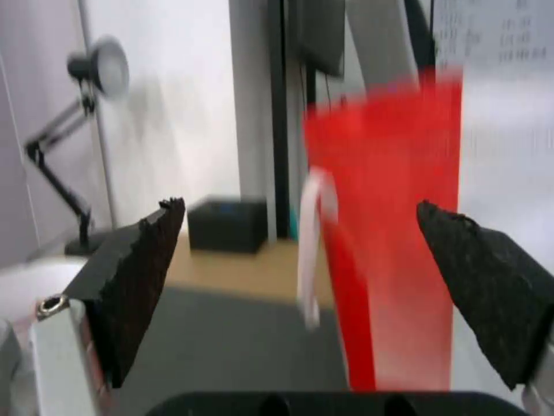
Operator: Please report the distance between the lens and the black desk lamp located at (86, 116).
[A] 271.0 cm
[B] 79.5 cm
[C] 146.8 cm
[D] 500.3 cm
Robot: B
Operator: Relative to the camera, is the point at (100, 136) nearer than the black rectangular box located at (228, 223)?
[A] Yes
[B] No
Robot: B
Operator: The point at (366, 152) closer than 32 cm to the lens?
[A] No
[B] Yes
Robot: B
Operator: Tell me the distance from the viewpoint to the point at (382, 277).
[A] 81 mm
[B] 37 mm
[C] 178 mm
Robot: C
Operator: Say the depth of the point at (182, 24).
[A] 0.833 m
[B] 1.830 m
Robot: A
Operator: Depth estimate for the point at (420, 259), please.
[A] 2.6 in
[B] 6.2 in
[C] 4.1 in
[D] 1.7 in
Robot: B
